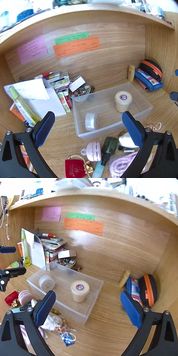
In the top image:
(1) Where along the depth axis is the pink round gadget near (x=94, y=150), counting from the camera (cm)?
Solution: The camera is 17.1 cm from the pink round gadget near (x=94, y=150).
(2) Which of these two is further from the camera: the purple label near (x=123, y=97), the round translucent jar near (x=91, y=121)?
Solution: I'd go with the purple label.
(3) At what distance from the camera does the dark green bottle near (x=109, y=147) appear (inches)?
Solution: Close to 7.5 in.
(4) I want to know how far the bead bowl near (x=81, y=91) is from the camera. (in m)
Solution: I'd say 0.372 m.
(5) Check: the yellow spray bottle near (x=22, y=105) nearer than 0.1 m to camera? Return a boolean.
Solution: False
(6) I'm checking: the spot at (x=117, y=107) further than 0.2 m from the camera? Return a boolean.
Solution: True
